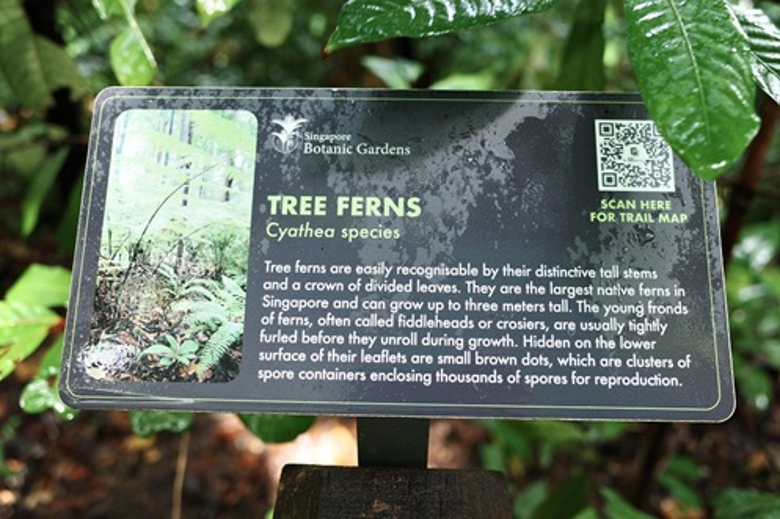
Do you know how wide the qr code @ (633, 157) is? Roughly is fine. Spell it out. four centimetres
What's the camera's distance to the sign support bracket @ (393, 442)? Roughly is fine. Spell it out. fifty-one centimetres
